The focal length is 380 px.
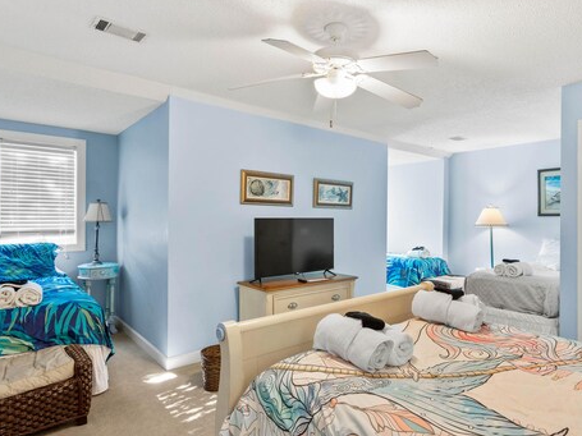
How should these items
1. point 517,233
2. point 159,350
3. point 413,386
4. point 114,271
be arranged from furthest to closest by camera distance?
point 517,233, point 114,271, point 159,350, point 413,386

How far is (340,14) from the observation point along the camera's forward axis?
2122mm

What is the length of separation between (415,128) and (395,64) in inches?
114

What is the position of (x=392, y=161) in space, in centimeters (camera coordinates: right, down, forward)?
(188, -104, 693)

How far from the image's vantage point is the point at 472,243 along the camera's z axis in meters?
6.19

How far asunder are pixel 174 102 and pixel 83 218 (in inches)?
80.4

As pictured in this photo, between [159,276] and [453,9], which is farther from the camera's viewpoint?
[159,276]

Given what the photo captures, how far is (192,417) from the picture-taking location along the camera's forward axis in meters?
2.68

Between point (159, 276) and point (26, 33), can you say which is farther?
point (159, 276)

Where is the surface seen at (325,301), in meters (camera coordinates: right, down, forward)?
(0.36, 0.83, 3.83)

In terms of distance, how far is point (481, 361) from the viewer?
1.59 metres

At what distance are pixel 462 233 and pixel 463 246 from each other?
8.7 inches

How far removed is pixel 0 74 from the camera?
3.01 m

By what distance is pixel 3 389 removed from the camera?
2378 mm

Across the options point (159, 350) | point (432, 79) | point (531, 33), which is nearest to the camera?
point (531, 33)

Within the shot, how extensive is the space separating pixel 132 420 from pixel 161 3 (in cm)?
257

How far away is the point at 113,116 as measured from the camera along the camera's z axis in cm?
408

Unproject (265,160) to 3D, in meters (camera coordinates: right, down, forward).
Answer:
(-0.25, -0.60, 4.05)

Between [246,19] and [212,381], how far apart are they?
8.30ft

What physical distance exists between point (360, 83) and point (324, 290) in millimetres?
2113

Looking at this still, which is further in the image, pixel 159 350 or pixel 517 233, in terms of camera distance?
pixel 517 233

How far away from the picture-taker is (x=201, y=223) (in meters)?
3.66

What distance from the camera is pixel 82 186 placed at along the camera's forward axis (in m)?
4.73
